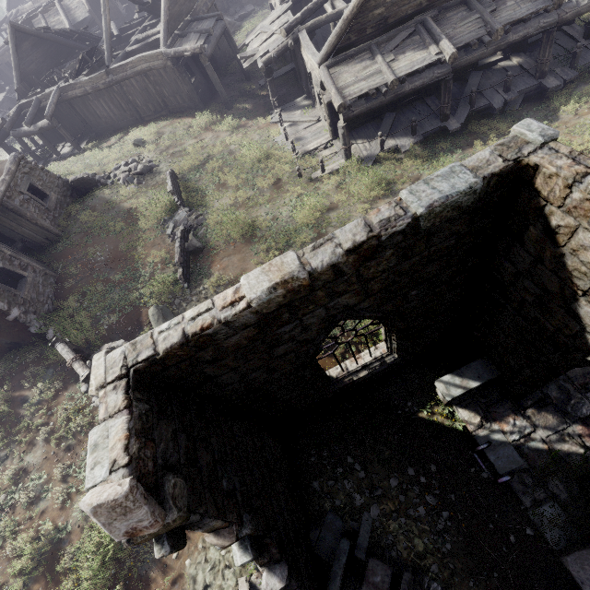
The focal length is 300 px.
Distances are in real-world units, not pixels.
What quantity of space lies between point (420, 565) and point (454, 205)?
661 centimetres

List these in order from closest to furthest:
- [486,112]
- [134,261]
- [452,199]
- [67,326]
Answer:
[452,199] < [67,326] < [134,261] < [486,112]

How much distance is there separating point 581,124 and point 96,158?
2579 centimetres

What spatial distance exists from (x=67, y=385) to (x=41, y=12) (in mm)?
41036

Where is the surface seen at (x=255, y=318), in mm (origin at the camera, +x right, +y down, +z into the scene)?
(-484, 290, 3643)

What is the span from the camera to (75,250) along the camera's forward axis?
13297 millimetres

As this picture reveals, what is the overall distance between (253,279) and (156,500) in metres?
2.47

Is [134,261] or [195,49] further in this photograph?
[195,49]

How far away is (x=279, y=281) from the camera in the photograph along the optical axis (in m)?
3.37

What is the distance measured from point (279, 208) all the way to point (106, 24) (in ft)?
61.3

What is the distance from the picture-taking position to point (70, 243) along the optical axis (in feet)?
43.1

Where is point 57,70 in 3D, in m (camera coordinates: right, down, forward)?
(-17.85, -16.88, 22.19)

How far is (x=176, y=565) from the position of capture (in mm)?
6641

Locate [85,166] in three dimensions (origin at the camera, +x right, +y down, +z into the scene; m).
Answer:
(-13.93, -8.54, 19.59)

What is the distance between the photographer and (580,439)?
5.89 meters

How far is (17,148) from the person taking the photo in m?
27.3

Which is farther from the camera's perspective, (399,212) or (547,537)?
(547,537)

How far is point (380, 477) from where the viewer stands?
6629 mm

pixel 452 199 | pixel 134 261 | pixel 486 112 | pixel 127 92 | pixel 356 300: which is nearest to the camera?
pixel 452 199

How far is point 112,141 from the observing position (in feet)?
70.4

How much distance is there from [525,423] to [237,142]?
18138mm

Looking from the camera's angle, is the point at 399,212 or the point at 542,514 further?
the point at 542,514

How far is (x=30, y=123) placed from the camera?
20.9 m
